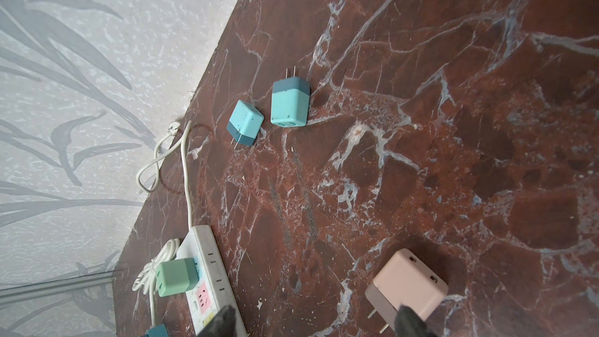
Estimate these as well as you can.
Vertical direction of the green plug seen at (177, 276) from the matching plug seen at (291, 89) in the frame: down
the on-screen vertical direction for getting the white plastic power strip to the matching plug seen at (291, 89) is up
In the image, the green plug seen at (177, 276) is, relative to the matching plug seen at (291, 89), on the left.
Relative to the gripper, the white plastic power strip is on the left.
